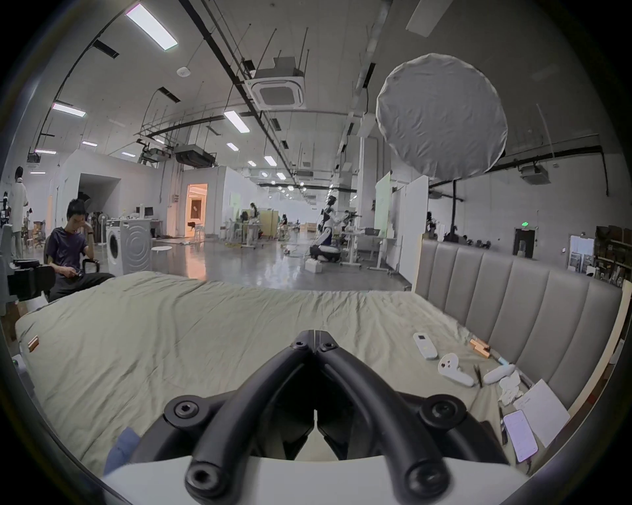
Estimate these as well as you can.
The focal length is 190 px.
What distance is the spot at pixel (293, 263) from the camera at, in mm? 4010
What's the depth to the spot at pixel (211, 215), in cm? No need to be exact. 639
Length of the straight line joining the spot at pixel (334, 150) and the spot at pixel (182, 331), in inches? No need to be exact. 314
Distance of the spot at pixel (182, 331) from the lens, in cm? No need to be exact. 49
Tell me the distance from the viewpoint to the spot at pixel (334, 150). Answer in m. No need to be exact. 6.97
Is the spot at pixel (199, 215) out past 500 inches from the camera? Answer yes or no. no
